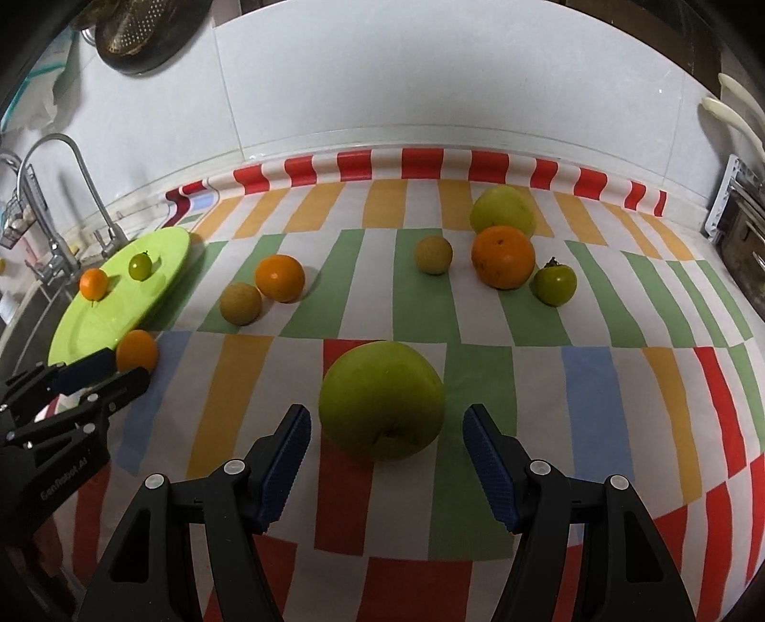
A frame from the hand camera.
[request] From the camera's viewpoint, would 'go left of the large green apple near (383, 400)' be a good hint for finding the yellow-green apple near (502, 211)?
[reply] no
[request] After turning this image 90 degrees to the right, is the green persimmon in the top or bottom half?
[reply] bottom
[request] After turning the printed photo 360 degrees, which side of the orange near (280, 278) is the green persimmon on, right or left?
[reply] right
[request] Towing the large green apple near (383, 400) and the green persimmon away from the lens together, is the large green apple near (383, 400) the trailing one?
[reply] yes
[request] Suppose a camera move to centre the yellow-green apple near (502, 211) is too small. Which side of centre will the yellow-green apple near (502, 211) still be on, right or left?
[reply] right
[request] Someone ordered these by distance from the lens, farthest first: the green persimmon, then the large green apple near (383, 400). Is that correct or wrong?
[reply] correct
